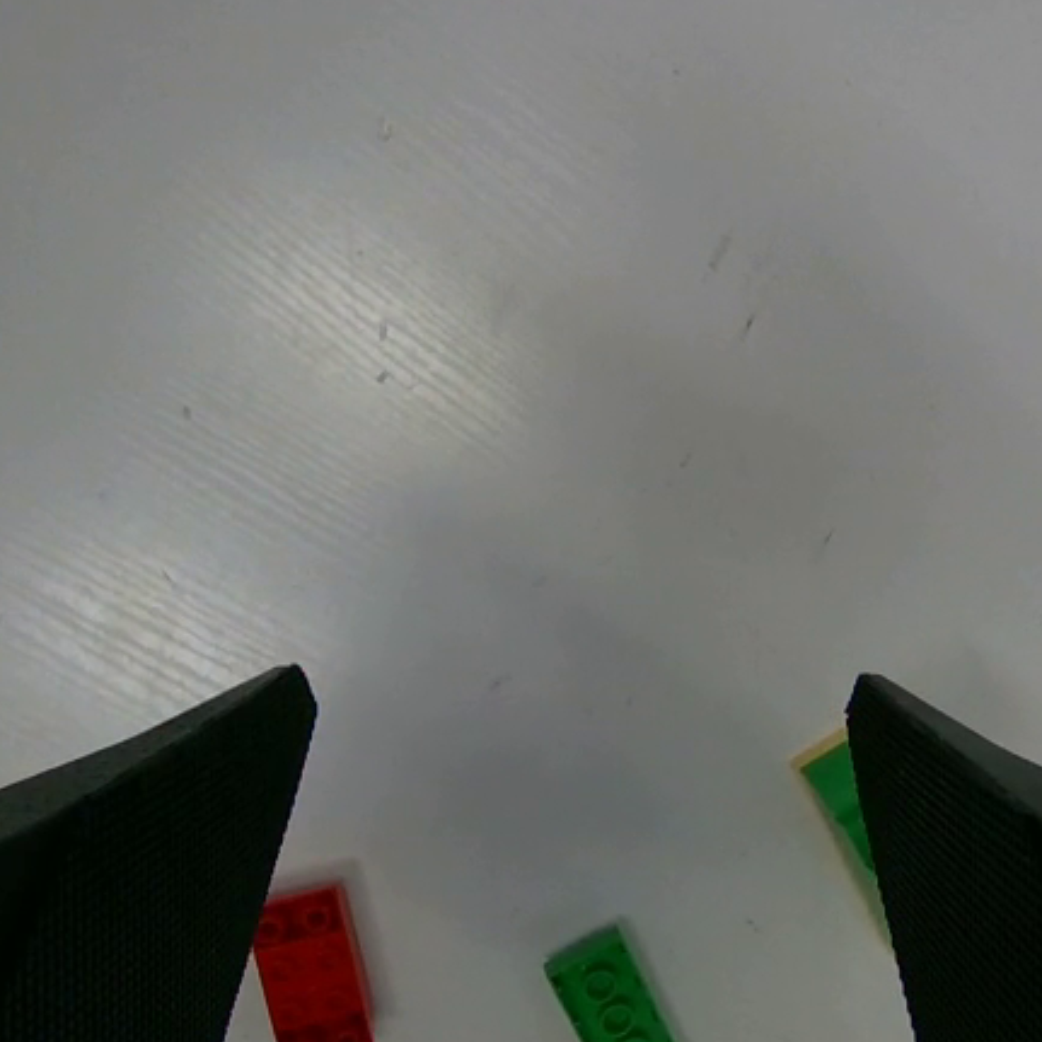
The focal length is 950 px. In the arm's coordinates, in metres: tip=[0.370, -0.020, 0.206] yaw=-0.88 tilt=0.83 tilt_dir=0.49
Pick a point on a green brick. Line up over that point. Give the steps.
Green brick: at (598, 982)
Spot straight below the gripper: (488, 582)
Offset right in the picture ≈ 0.041 m
Offset up in the picture ≈ -0.152 m
Picture right, in the arm's axes = (cos(yaw), sin(yaw)) = (cos(-0.88), sin(-0.88)) = (0.637, -0.771)
Picture up, in the arm's axes = (-sin(yaw), cos(yaw)) = (0.771, 0.637)
Move = offset right * picture right + offset up * picture up = 0.041 * (0.637, -0.771) + (-0.152) * (0.771, 0.637) = (-0.091, -0.128) m
Target = tip + move = (0.370, -0.020) + (-0.091, -0.128) = (0.279, -0.148) m
Length of the move = sqrt((-0.091)^2 + (-0.128)^2) = 0.157 m
Lined up to begin with (within 0.02 m)? 0.157 >= 0.02, so no
